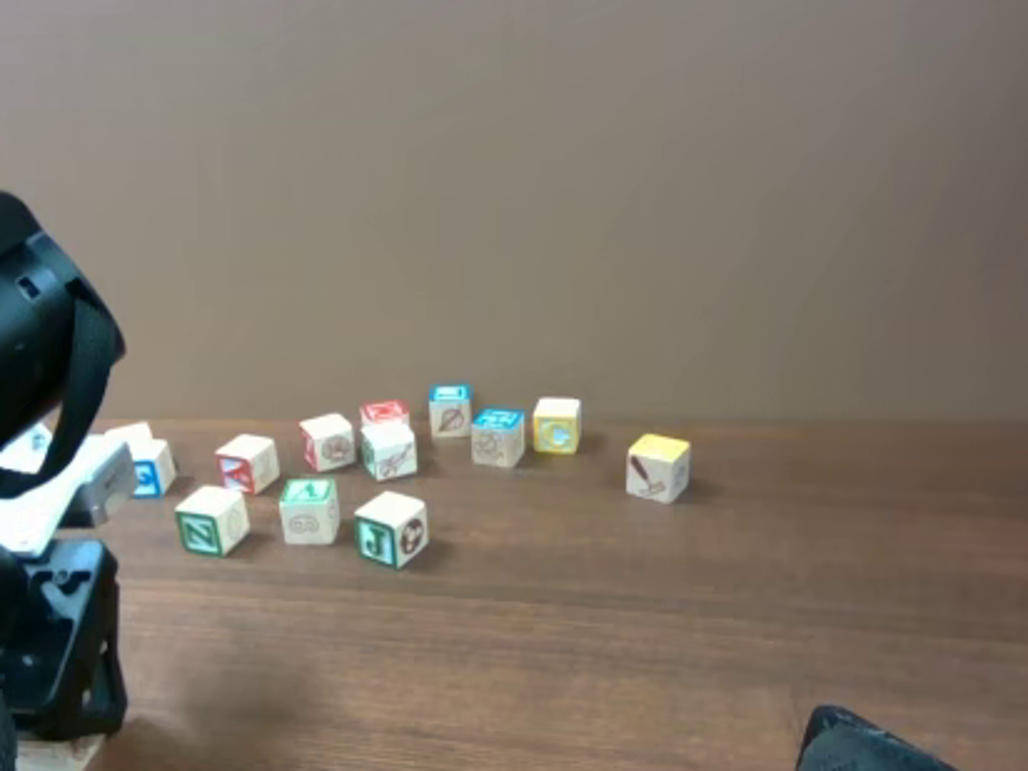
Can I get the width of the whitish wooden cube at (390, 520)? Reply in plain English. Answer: Just about 1.6 in.
